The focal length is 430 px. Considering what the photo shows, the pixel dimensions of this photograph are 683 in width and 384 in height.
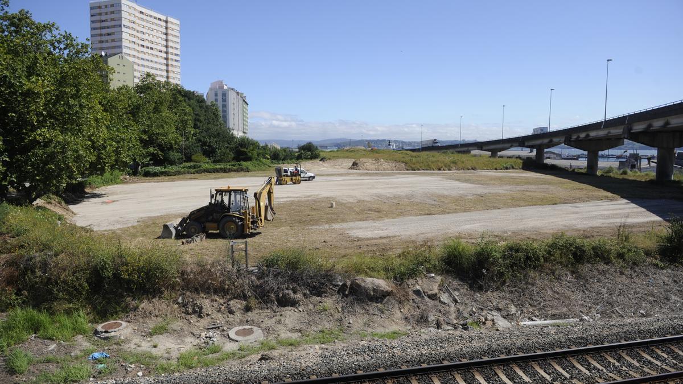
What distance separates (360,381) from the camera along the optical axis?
24.9 ft

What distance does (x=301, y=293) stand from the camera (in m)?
11.4

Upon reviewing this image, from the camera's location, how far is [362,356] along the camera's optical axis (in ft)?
27.4

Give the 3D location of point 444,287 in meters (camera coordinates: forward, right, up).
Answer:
(12.31, 2.91, -2.71)

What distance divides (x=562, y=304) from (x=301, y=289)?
23.5ft

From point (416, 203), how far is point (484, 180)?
71.0 ft

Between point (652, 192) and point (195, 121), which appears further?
point (195, 121)

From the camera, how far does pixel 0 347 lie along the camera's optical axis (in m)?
8.86

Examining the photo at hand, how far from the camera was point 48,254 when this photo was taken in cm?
1115

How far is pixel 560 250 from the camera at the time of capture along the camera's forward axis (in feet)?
44.8

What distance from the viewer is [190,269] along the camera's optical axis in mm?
11461

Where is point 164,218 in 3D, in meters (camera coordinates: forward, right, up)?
(23.44, -9.54, -1.44)

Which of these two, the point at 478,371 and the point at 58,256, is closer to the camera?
the point at 478,371

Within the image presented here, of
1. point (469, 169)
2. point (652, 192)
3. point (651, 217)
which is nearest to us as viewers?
point (651, 217)

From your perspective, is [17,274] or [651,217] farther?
[651,217]

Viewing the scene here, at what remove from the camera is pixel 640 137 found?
153ft

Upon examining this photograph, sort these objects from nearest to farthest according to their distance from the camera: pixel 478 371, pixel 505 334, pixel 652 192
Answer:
pixel 478 371, pixel 505 334, pixel 652 192

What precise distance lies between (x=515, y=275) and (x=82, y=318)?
11.5 meters

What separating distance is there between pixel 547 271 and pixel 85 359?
12.3 m

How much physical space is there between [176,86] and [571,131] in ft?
199

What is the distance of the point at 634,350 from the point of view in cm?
885

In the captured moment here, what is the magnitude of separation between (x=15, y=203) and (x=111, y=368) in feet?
50.2

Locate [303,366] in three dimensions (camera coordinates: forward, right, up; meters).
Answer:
(7.97, -0.71, -3.21)
